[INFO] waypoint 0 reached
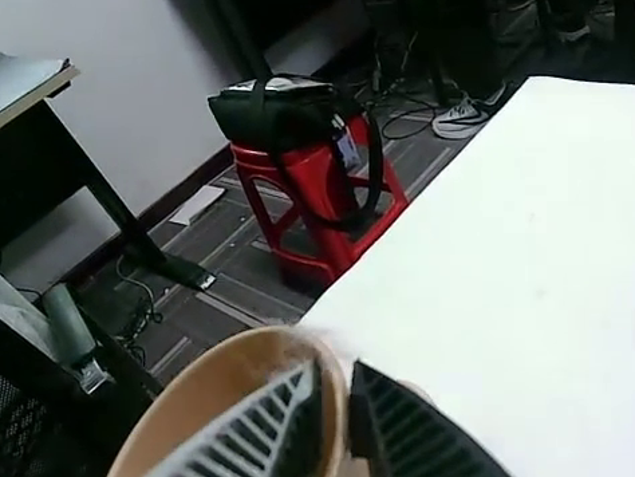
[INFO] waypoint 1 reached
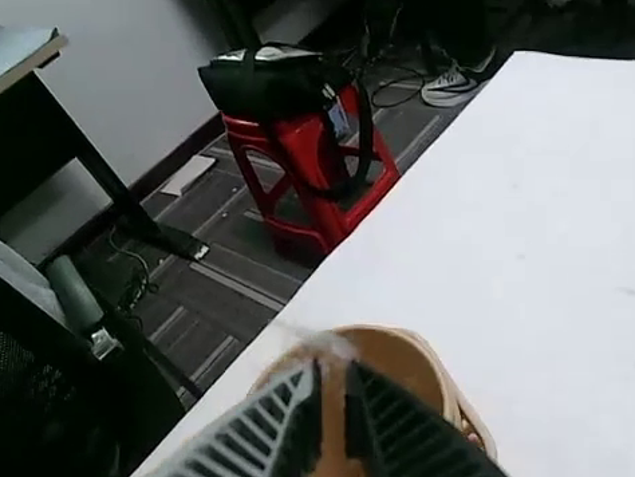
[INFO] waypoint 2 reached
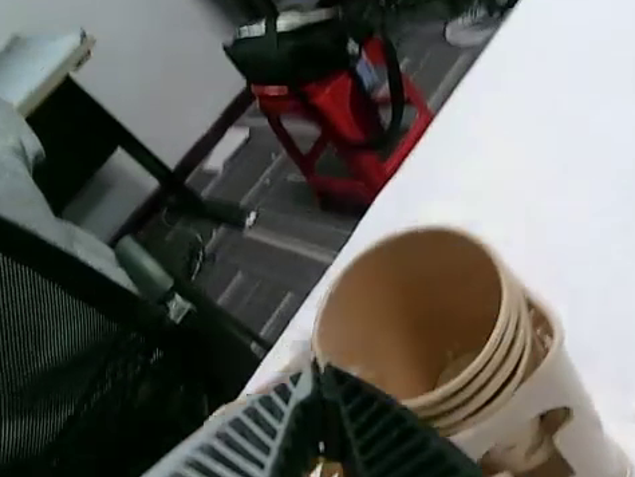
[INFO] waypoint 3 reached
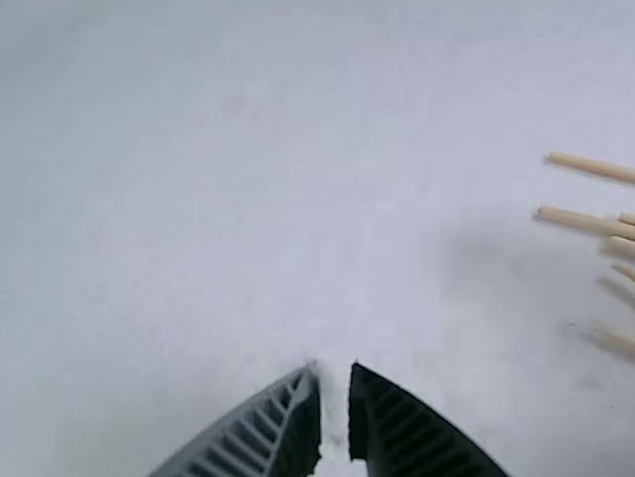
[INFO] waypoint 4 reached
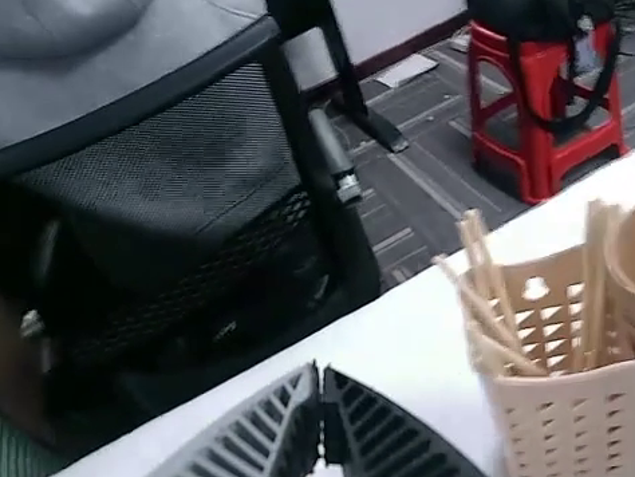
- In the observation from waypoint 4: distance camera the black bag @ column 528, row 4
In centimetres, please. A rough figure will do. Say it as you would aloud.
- One hundred thirty-three centimetres.
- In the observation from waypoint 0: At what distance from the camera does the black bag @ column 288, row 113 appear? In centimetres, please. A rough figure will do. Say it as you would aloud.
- One hundred thirty-four centimetres.
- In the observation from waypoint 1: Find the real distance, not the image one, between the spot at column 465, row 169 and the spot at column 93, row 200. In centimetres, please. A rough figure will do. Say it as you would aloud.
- One hundred eighty-four centimetres.
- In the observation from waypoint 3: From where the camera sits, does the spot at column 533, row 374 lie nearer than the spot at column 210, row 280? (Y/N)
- Y.
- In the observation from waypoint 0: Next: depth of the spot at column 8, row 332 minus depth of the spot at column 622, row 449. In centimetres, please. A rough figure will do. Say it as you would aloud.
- Thirty-one centimetres.
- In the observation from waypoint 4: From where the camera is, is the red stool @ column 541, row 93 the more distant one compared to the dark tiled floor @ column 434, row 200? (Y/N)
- N.
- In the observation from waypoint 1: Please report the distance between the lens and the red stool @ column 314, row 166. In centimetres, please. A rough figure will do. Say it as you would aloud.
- One hundred forty-eight centimetres.
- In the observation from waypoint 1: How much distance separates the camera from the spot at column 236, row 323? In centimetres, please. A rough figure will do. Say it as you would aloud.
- One hundred sixty-one centimetres.
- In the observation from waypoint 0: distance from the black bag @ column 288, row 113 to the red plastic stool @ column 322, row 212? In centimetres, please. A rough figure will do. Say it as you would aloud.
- Twenty-five centimetres.
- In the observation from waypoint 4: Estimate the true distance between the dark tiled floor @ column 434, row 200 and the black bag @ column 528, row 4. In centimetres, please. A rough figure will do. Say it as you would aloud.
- Fifty-five centimetres.
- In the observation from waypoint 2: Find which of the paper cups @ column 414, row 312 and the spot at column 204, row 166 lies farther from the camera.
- The spot at column 204, row 166.
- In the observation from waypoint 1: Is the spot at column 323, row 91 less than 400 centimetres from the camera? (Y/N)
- Y.
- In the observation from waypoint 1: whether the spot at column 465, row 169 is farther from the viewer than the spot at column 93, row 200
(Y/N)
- N.
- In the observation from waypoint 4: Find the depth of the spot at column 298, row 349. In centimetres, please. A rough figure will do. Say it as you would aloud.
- Fifty-three centimetres.
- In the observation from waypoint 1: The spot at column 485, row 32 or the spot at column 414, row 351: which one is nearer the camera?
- The spot at column 414, row 351.
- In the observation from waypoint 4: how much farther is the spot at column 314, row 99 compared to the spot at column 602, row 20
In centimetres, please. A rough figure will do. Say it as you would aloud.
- Eighty-six centimetres.
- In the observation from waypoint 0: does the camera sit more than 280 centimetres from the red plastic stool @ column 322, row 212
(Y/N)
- N.
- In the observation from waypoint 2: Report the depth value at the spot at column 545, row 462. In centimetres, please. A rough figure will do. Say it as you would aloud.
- Twenty-five centimetres.
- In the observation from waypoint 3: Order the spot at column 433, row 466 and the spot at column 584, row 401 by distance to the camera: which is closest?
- The spot at column 433, row 466.
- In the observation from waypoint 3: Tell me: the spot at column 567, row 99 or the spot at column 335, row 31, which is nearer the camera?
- The spot at column 567, row 99.
